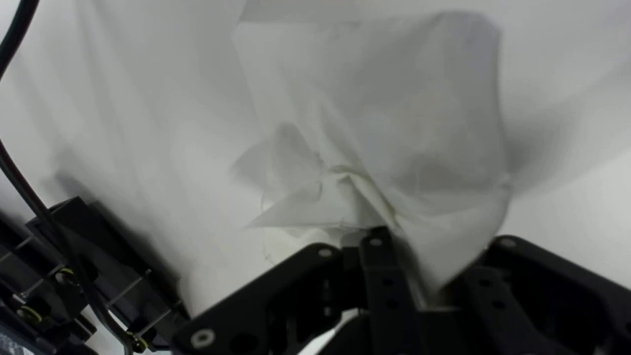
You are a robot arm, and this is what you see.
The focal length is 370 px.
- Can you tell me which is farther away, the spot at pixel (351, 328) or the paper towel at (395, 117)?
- The paper towel at (395, 117).
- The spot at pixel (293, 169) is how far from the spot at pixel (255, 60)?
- 5.1 centimeters.
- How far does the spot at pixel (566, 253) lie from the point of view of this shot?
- 15.2 centimeters.
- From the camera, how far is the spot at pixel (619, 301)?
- 9.5 centimeters.
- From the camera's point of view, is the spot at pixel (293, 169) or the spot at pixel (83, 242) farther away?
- The spot at pixel (83, 242).
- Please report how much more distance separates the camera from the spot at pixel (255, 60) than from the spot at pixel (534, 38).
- 4.0 centimeters.
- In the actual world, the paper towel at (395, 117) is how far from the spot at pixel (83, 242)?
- 21.4 centimeters.
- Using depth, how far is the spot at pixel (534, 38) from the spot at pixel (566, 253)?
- 9.1 centimeters.
